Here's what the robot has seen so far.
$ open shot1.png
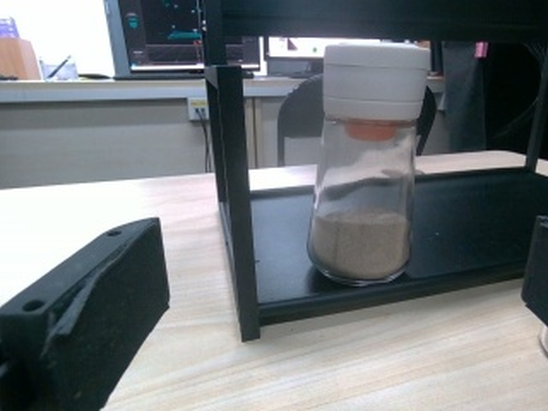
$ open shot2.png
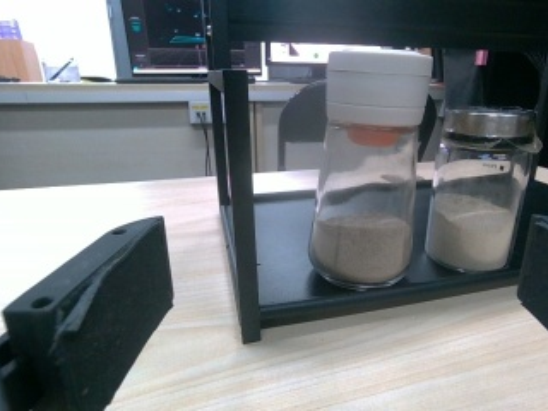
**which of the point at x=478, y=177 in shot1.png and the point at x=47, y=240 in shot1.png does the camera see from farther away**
point at x=478, y=177 in shot1.png

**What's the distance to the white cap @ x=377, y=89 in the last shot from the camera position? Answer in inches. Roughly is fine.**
8

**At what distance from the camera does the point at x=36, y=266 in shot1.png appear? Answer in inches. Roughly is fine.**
13

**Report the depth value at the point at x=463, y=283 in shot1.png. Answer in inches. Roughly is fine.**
10

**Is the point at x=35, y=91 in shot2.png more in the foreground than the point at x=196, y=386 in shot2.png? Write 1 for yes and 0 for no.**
0

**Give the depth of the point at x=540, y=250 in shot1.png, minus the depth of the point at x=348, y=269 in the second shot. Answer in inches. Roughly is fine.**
-7

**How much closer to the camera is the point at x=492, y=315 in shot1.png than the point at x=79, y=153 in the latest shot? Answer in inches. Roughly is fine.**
52

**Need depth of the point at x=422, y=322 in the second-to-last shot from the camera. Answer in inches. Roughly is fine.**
9

